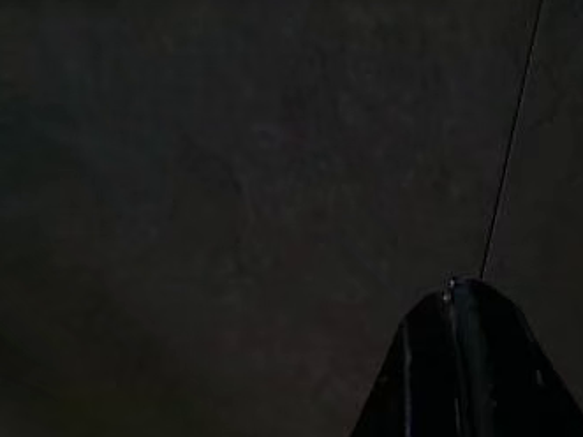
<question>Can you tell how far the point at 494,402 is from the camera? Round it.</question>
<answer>The z-distance from the camera to the point at 494,402 is 7 centimeters.</answer>
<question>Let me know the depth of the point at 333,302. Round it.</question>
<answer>The estimated depth of the point at 333,302 from the camera is 48 centimeters.</answer>
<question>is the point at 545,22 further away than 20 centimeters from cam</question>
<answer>yep</answer>
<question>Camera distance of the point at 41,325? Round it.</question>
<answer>The range from the camera to the point at 41,325 is 48 centimeters.</answer>
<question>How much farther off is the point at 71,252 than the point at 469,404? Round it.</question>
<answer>The extra depth of the point at 71,252 over the point at 469,404 is 36 centimeters.</answer>
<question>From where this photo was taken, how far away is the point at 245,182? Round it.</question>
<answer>The point at 245,182 appears at a camera distance of 40 centimeters.</answer>
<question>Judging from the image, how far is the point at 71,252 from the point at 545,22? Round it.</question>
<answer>Going straight from the point at 71,252 to the point at 545,22 covers 29 centimeters.</answer>
